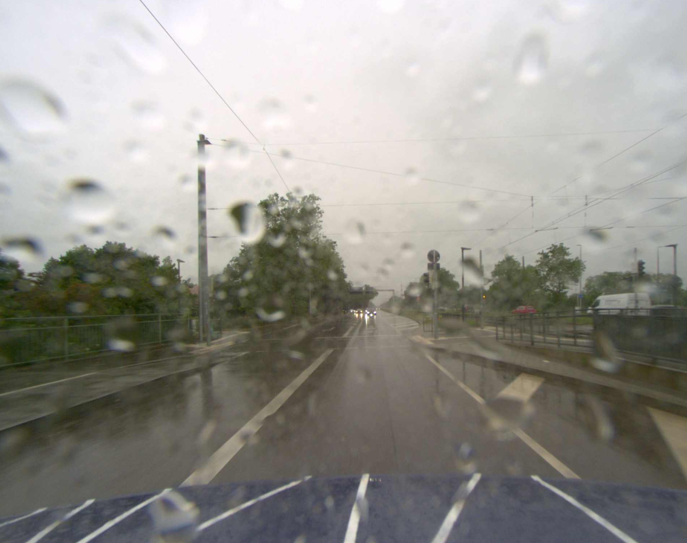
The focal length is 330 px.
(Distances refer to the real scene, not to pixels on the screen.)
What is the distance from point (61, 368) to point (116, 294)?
570 cm

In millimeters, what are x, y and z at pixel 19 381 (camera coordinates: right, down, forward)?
(-8414, 2908, 9007)

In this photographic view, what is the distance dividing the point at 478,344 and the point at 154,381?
35.3 feet

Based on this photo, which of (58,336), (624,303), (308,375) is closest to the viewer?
(308,375)

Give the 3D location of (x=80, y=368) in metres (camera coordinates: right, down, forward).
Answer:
(-7.89, 2.98, 10.31)

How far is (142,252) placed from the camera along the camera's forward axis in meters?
47.4

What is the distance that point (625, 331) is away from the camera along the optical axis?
5785 millimetres

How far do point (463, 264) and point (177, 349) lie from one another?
14.8 metres

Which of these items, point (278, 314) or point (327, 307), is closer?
point (278, 314)

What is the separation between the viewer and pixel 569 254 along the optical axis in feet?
166

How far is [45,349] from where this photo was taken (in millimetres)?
9904

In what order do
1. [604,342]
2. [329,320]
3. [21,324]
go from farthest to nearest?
[329,320] > [21,324] > [604,342]

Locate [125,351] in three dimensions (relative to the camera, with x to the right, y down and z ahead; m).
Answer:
(-8.36, 3.14, 13.15)

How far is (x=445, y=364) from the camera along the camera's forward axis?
903 centimetres

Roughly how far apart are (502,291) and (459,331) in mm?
64254

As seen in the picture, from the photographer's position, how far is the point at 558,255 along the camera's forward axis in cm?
5095

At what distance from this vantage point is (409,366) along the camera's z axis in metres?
8.75

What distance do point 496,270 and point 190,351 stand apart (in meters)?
72.3

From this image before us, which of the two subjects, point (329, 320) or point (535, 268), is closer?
point (329, 320)

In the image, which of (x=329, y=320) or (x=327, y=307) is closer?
(x=329, y=320)

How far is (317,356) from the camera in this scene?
11.7 m

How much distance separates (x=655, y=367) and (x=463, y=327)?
15.5 meters

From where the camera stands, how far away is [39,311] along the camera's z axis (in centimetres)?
1108
